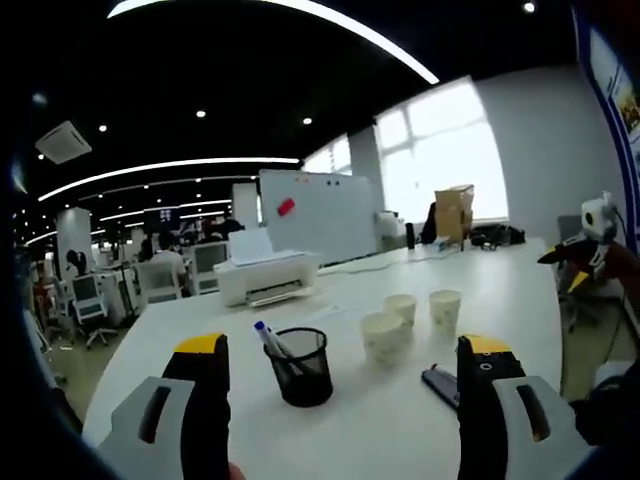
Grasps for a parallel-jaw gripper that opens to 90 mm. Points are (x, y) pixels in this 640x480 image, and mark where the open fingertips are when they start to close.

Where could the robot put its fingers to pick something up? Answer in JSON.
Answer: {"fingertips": [[356, 339], [407, 334]]}

